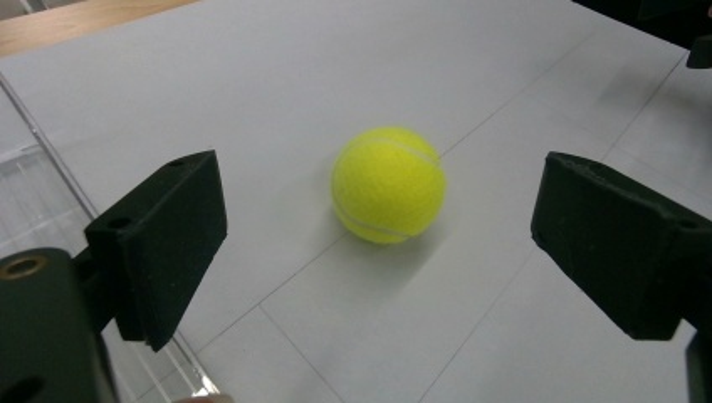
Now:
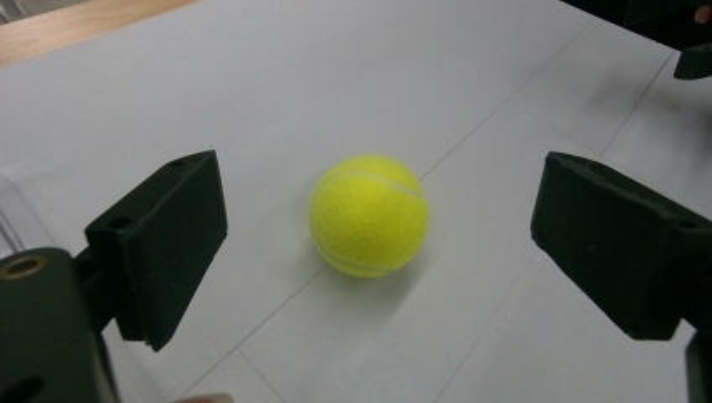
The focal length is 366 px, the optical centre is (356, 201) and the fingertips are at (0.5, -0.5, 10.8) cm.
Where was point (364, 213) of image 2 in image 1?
[385, 176]
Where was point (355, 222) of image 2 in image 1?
[376, 184]
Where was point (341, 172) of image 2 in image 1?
[362, 141]
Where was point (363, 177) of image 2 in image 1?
[384, 143]
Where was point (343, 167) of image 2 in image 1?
[363, 137]
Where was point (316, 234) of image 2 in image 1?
[338, 198]
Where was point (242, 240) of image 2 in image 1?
[261, 213]
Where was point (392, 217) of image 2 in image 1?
[411, 181]
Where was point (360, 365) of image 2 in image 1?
[376, 325]
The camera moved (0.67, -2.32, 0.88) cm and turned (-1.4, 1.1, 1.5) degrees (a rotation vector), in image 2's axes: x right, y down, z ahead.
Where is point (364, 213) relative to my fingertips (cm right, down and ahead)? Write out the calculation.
Match in image 1: (385, 176)
Lens distortion: small
Corrected for the turn = (385, 176) rotated by (1.4, -1.1, -1.5) degrees = (377, 166)
Shift in y = 166 - 213 = -47 px
Pixels from centre = 166 - 201 = -35 px
Depth = (focal length * move down - pixels from centre * move ahead) / shift = (366 * (-2.32) - (-35) * 0.88) / (-47) = (-849.12 - (-30.8)) / (-47) = -818.32 / (-47) = 17.4 cm
Right of the camera = (x - centre x) * depth / focal length = (364 - 356) * 17.4 / 366 = 0.4 cm
Down from the camera = (y - centre y) * depth / focal length = (213 - 201) * 17.4 / 366 = 0.6 cm
Offset = (right, down, depth) - fingertips = (0.4, 0.6, 17.4) - (0.5, -0.5, 10.8) = (-0.1, 1.1, 6.6) cm
Would the fingertips close on that exact spot? no
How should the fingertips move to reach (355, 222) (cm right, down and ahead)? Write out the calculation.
Match in image 1: (376, 184)
Lens distortion: small
Corrected for the turn = (376, 184) rotated by (1.4, -1.1, -1.5) degrees = (368, 175)
Shift in y = 175 - 222 = -47 px
Pixels from centre = 175 - 201 = -26 px
Depth = (focal length * move down - pixels from centre * move ahead) / shift = (366 * (-2.32) - (-26) * 0.88) / (-47) = (-849.12 - (-22.88)) / (-47) = -826.24 / (-47) = 17.6 cm
Right of the camera = (x - centre x) * depth / focal length = (355 - 356) * 17.6 / 366 = 0.0 cm
Down from the camera = (y - centre y) * depth / focal length = (222 - 201) * 17.6 / 366 = 1.0 cm
Offset = (right, down, depth) - fingertips = (0.0, 1.0, 17.6) - (0.5, -0.5, 10.8) = (-0.5, 1.5, 6.8) cm
Would the fingertips close on that exact spot? no
